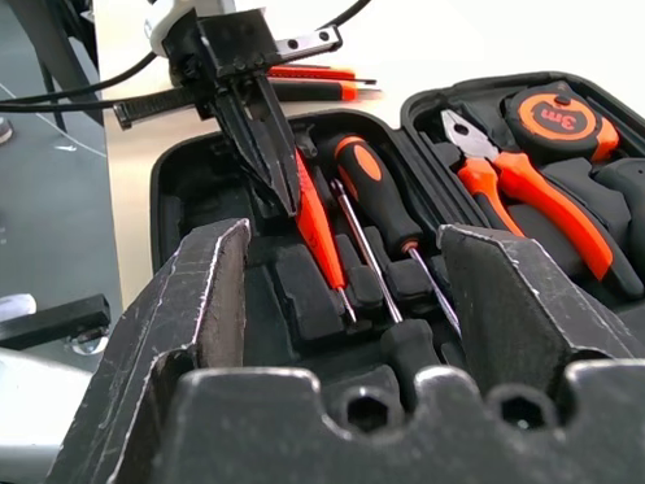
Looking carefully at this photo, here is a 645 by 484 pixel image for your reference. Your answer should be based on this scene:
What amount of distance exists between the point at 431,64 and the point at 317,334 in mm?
272

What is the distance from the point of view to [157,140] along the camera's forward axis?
34.1cm

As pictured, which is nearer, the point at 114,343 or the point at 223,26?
the point at 114,343

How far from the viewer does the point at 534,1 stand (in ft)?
1.581

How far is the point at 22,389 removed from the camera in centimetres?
37.3

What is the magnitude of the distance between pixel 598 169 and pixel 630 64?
17.3 centimetres

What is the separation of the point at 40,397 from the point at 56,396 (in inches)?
0.49

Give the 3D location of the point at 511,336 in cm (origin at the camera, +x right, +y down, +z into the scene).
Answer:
(2.9, 1.4, 7.9)

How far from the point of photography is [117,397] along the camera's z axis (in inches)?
2.69

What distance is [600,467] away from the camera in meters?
0.053

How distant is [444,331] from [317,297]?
0.058m

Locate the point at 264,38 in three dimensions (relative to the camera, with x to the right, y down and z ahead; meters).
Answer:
(-0.029, -0.101, 0.250)

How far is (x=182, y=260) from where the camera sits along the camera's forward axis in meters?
0.080

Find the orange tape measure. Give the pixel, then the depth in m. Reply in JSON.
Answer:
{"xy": [559, 123], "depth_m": 0.307}

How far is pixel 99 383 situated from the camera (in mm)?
68

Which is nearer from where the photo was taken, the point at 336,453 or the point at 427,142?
the point at 336,453

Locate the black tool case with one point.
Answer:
(227, 162)

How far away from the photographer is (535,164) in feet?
0.991

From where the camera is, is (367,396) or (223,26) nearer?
(367,396)
